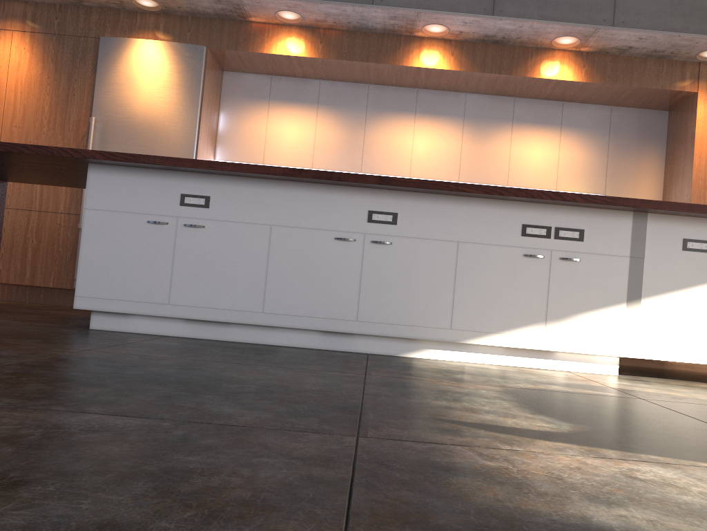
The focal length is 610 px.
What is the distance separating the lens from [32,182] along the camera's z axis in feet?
14.1

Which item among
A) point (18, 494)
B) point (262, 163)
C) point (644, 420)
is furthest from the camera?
point (262, 163)

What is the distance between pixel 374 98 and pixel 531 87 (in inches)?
59.7

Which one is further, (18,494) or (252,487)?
(252,487)

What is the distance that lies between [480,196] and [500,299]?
57 centimetres

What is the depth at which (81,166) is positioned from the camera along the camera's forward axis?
3489 mm

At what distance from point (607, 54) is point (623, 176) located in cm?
119

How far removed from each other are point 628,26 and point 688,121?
119cm

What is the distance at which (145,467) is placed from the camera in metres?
0.97

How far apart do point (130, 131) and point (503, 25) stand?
3.39 meters

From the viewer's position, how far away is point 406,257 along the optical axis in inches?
132

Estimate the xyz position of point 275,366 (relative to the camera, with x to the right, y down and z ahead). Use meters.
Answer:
(-0.42, 0.35, 2.44)

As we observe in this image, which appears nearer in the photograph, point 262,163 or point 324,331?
point 324,331

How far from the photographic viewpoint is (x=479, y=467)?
1149mm

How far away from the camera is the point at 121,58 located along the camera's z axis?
5462 millimetres

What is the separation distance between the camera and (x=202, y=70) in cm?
549

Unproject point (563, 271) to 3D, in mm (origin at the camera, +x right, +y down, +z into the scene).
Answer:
(1011, -41, 3367)

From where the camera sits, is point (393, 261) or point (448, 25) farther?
point (448, 25)

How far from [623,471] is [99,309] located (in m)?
2.94

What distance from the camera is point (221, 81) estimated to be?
19.9ft

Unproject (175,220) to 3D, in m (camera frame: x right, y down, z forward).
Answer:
(-1.12, -0.32, 3.36)

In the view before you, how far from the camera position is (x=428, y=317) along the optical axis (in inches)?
132

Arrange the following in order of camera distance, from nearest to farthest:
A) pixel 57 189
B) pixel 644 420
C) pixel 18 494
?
1. pixel 18 494
2. pixel 644 420
3. pixel 57 189
